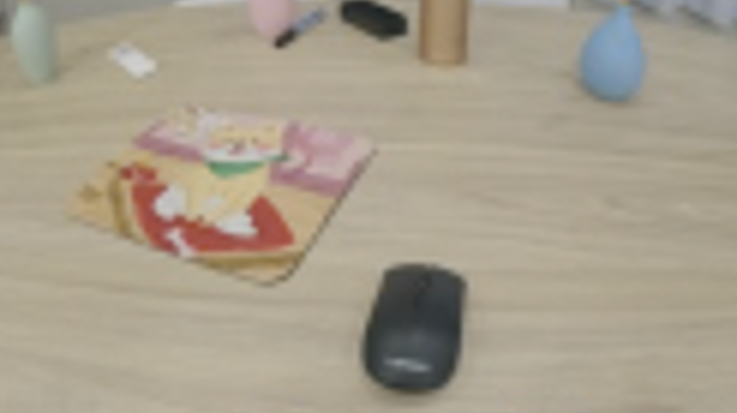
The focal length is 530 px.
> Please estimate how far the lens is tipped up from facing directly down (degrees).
50 deg.
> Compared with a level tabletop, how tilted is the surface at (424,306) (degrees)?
9 deg.
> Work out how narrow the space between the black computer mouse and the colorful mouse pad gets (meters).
0.08 meters.
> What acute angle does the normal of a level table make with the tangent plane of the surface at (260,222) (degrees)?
89 deg.
